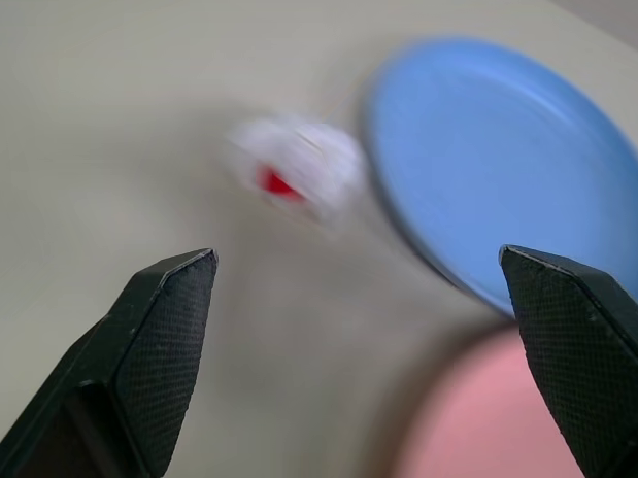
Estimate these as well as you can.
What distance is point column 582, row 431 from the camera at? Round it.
The depth is 3 inches.
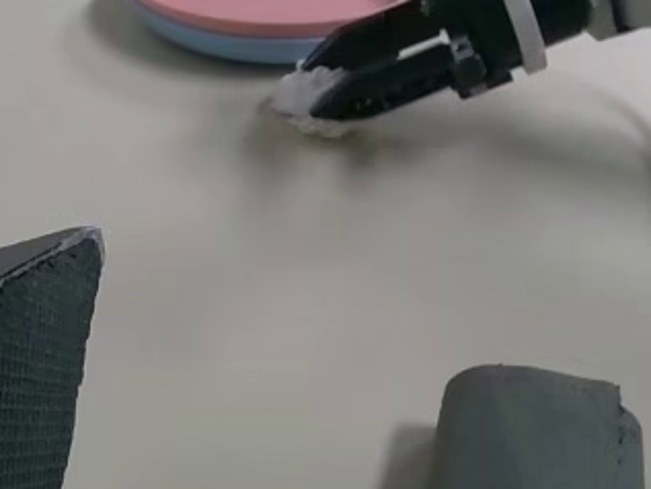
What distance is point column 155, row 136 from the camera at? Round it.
The depth is 16 inches.
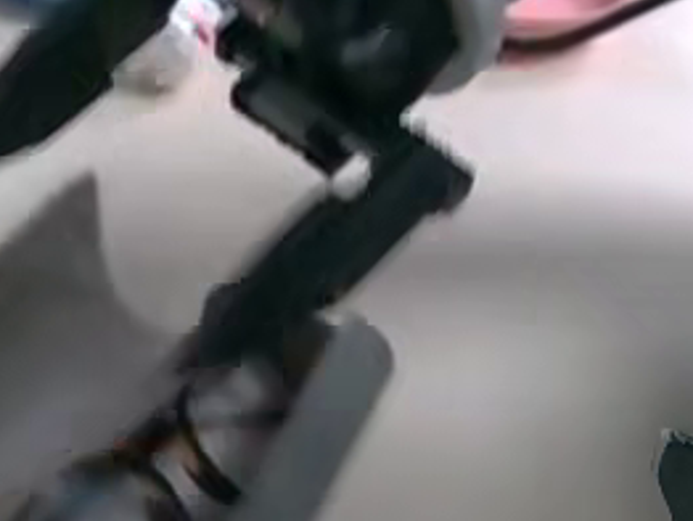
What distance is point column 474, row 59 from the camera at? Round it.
The depth is 10 inches.
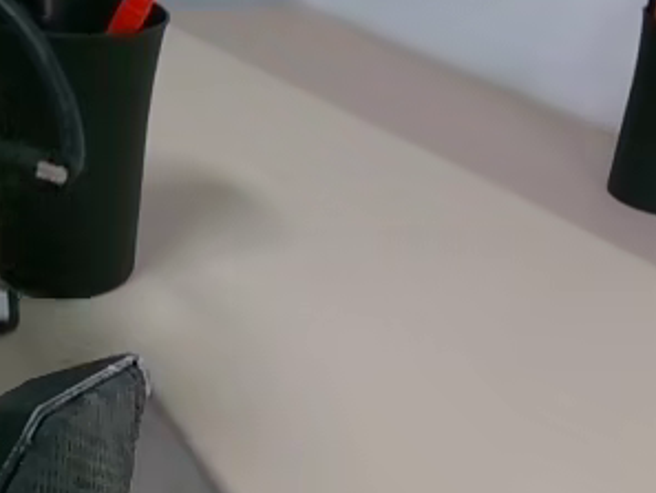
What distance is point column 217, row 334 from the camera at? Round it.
The depth is 14 inches.
